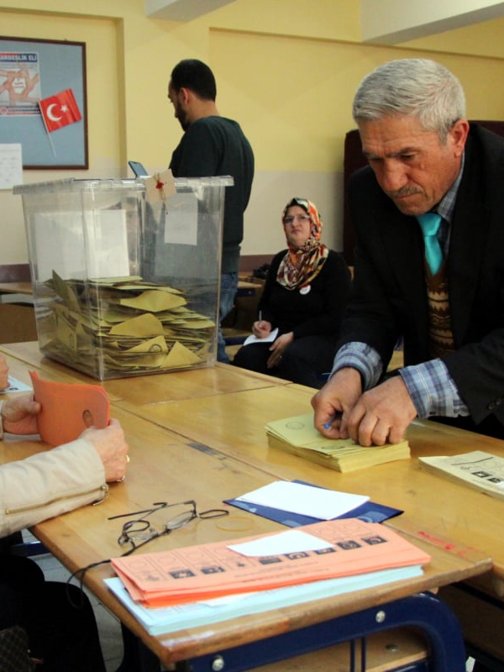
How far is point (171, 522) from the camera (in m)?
1.120
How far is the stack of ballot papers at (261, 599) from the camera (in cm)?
87.5
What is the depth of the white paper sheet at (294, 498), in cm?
119.4
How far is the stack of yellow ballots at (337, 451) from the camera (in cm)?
139.1
